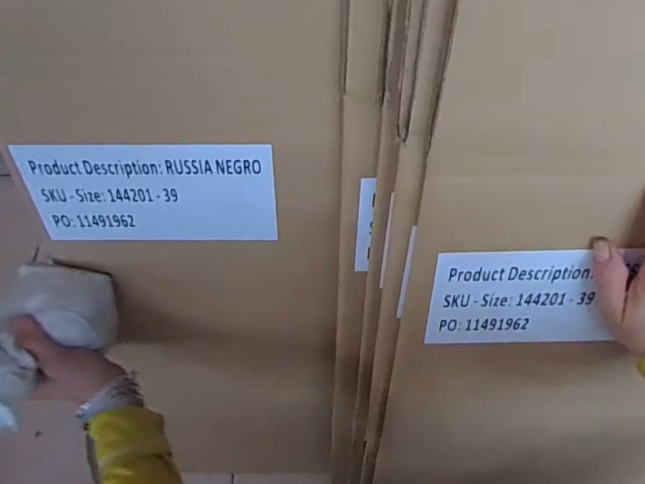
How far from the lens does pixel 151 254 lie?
0.491 meters

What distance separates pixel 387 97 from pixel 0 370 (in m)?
0.393

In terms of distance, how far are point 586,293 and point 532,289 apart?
4.2cm

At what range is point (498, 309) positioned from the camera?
394 millimetres

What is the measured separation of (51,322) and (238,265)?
0.218m

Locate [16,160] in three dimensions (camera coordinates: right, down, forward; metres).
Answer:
(-0.248, -0.066, 0.388)

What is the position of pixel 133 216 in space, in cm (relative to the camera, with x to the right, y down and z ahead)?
(-17.1, -2.3, 43.5)

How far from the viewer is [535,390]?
60.2cm

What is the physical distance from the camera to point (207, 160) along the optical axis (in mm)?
394

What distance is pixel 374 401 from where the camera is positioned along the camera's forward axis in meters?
0.502

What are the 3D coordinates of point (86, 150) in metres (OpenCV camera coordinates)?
(-0.193, -0.075, 0.392)

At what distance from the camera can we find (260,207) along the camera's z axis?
0.422m

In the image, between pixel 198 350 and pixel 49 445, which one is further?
pixel 49 445

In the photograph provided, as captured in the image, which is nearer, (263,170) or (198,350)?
(263,170)

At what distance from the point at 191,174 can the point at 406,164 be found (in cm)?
18.3

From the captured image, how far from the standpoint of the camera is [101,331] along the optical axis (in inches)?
18.98

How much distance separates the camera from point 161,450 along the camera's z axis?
1.445 feet

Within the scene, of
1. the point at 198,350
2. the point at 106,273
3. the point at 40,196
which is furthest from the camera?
the point at 198,350

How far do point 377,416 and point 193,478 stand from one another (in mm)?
390

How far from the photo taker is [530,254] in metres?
0.364

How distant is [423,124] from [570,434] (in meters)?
0.507

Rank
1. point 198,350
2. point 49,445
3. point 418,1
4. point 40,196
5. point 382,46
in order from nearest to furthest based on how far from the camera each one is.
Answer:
point 418,1 → point 382,46 → point 40,196 → point 198,350 → point 49,445

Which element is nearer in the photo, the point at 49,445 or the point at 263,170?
the point at 263,170
